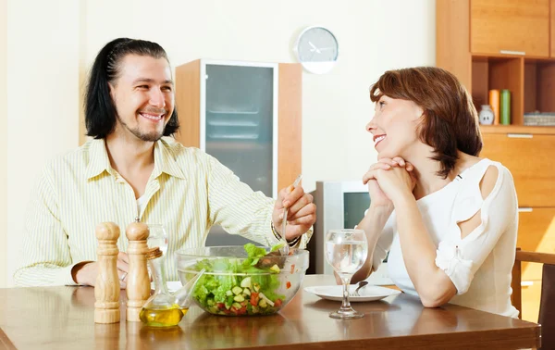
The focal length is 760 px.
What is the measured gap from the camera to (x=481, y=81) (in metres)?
5.28

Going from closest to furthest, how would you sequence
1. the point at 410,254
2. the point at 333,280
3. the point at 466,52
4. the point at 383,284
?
the point at 410,254 < the point at 333,280 < the point at 383,284 < the point at 466,52

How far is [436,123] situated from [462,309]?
643 millimetres

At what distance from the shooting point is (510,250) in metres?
2.02

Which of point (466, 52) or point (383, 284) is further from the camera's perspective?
point (466, 52)

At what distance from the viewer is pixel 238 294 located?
4.93 ft

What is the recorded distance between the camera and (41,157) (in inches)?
165

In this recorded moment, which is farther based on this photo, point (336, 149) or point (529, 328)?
point (336, 149)

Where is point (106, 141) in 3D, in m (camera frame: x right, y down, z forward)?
(-0.59, -0.12, 2.63)

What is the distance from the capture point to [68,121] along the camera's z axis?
14.0ft

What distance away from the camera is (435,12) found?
5.29 metres

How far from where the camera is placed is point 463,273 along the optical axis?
1.77 metres

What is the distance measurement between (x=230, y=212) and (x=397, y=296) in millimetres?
892

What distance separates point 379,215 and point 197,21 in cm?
280

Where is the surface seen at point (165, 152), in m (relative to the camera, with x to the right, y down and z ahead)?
(-0.39, -0.08, 2.62)

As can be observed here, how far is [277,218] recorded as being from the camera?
2.24 m

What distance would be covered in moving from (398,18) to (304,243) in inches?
122

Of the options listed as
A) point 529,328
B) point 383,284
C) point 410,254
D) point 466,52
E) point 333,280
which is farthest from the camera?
point 466,52

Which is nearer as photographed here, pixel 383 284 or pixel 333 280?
pixel 333 280

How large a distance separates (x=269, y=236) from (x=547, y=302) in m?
0.94

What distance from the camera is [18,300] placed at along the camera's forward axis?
177 cm

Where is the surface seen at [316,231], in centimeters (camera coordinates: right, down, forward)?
(22, 32, 432)

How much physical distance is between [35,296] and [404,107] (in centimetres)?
112
